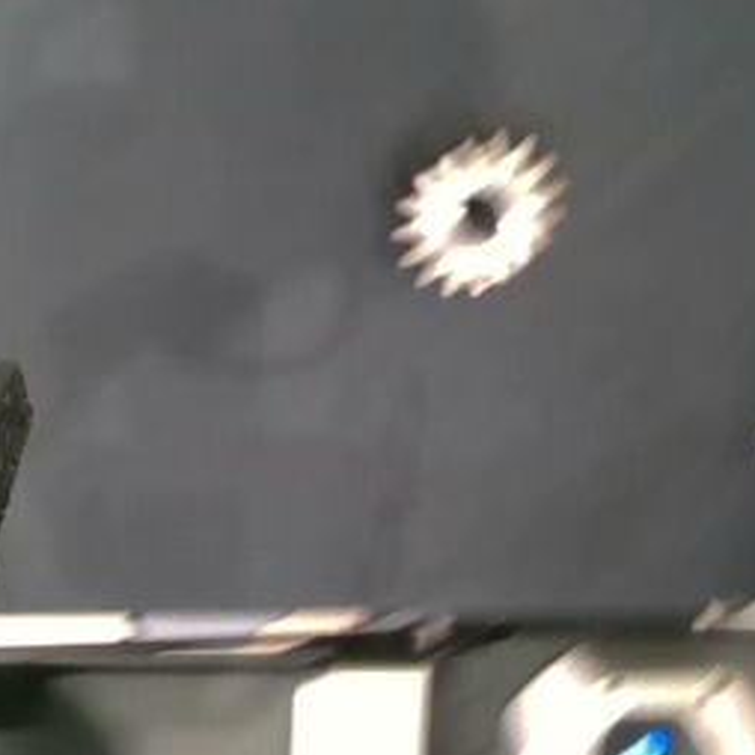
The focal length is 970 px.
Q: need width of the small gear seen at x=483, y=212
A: ~1.7 in
